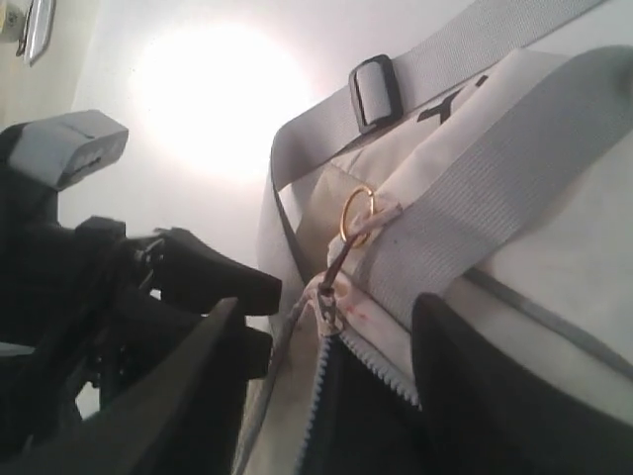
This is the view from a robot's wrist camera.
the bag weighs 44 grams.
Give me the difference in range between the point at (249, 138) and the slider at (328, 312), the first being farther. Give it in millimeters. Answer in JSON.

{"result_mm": 211}

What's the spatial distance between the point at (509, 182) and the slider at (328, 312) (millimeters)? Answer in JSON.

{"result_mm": 88}

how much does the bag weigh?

44 grams

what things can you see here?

pale bag, grey straps, buckle, zipper, gold ring, dark gripper

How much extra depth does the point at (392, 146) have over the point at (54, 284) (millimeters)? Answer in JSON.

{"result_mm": 89}

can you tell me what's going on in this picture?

a dark gripper is up close to a pale fabric bag with grey straps and a partly open zipper, lying on a light surface.

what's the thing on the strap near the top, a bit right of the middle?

it's a strap adjuster buckle with a dark frame.

